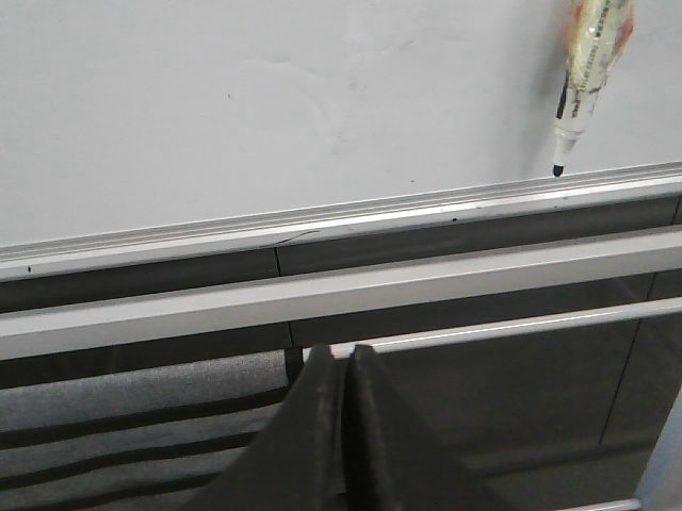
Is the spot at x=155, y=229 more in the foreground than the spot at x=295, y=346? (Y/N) Y.
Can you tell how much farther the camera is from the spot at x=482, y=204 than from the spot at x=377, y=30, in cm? 5.3
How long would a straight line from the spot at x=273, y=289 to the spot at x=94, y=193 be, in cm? 10.6
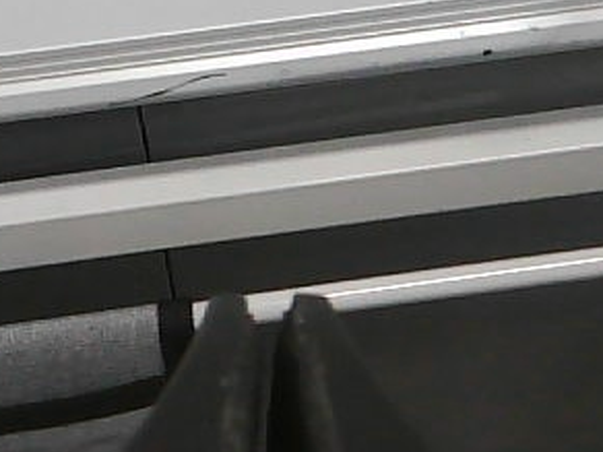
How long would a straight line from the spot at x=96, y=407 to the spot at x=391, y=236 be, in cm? 11.9
